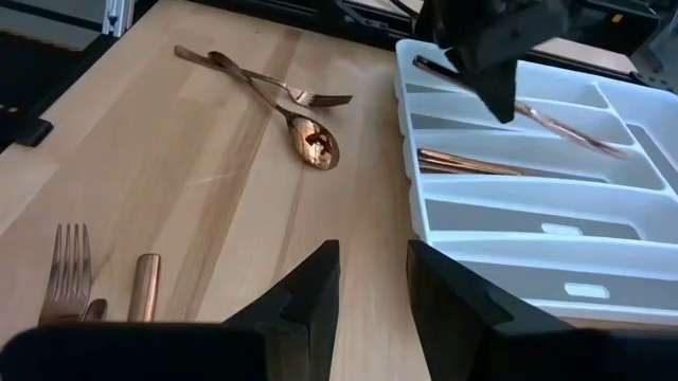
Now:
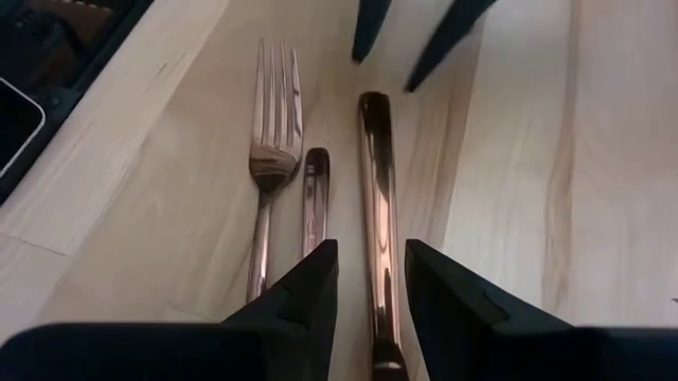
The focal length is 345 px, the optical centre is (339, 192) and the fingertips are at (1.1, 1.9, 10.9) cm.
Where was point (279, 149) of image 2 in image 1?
[68, 304]
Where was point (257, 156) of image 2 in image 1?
[50, 312]
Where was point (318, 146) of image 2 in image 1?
[100, 297]
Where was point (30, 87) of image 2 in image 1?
out of view
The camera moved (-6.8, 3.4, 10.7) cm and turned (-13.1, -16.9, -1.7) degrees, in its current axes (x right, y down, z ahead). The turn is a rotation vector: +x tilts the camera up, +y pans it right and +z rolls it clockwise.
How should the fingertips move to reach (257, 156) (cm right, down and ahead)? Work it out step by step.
Same point in image 1: (50, 312)
Lens distortion: small
Without the rotation = (50, 312) rotated by (13.1, 16.9, 1.7) degrees = (199, 211)
Shift in x = 199 - 257 = -58 px
Pixels from centre = 199 - 339 = -140 px
Depth = (focal length × move right - pixels from centre × move ahead) / shift = (345 × (-6.8) - (-140) × 10.7) / (-58) = (-2346 - (-1498)) / (-58) = -848 / (-58) = 14.6 cm
Right of the camera = (x - centre x) × depth / focal length = (257 - 339) × 14.6 / 345 = -3.5 cm
Down from the camera = (y - centre y) × depth / focal length = (156 - 192) × 14.6 / 345 = -1.5 cm
From the fingertips = (right, down, depth) - fingertips = (-3.5, -1.5, 14.6) - (1.1, 1.9, 10.9) = (-4.6, -3.4, 3.7) cm
Between the fingers? no
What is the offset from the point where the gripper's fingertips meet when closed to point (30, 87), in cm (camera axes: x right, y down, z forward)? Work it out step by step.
Same point in image 1: out of view, so can't triangulate
Estimated depth ≈ 15.2 cm
Right of the camera ≈ -13.8 cm
Down from the camera ≈ -4.7 cm
From the fingertips = (right, down, depth) - fingertips = (-13.8, -4.7, 15.2) - (1.1, 1.9, 10.9) = (-14.9, -6.6, 4.3) cm
Between the fingers? no
